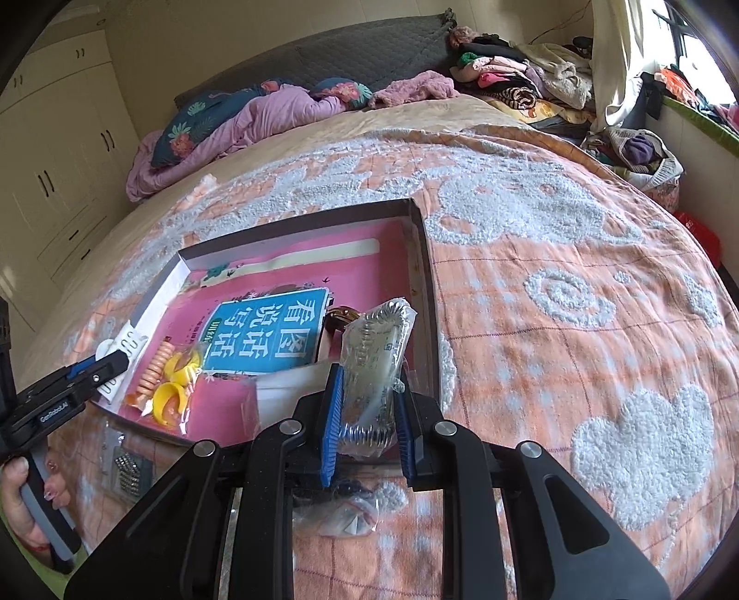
So how far away from us is the spot at (536,252) in this picture? [centimetres] Answer in a sentence.
Measured from the camera, the spot at (536,252) is 22.1 centimeters away.
How much distance lies between the spot at (429,114) and the spot at (432,461), point to point? [centimetres] Answer in a sentence.
The Euclidean distance from the spot at (429,114) to the spot at (432,461) measures 102.1 centimeters.
Report the depth value at the spot at (453,374). [centimetres] Tell me briefly.
The camera depth at the spot at (453,374) is 16.2 centimeters.
I need the actual distance from the spot at (229,169) to the spot at (536,252), not the on-screen one. [centimetres] Answer in a sentence.
A straight line from the spot at (229,169) to the spot at (536,252) would be 101.7 centimeters long.
What is the distance between the camera and the spot at (429,114)? [centimetres] Answer in a sentence.
The spot at (429,114) appears at a camera distance of 79.7 centimeters.
